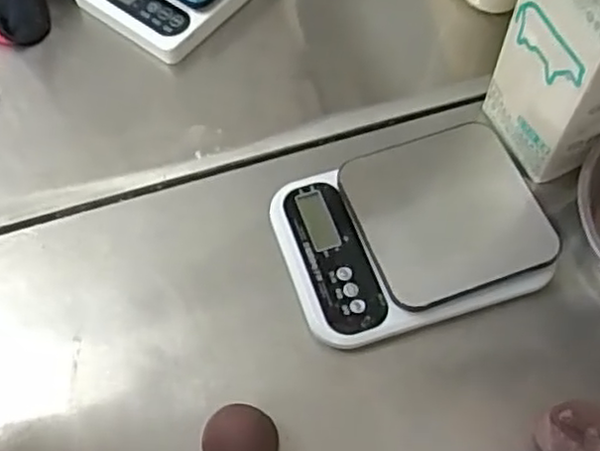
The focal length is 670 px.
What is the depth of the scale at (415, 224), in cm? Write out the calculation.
Opposite edges: (292, 286), (540, 203)
Physical size ≈ 20.4 cm
Apparent size = sqrt((540 - 292)^2 + (286 - 203)^2) = 262 px
Distance = focal length * physical size / apparent size = 670 * 20.4 / 262 = 52.2 cm
